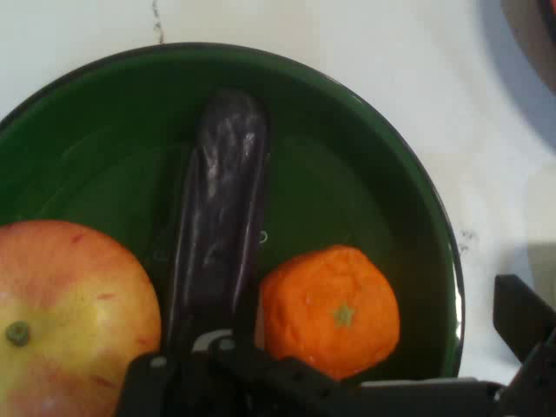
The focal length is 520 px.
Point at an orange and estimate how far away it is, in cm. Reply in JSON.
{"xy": [330, 310], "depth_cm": 19.8}
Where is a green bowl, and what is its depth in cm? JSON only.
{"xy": [365, 174], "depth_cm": 25.1}
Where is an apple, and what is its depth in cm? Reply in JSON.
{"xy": [69, 313], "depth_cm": 16.7}
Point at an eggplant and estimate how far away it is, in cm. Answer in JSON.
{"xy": [217, 217], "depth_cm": 21.5}
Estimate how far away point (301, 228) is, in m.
0.25
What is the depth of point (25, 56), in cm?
25.9
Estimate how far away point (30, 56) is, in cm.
26.0
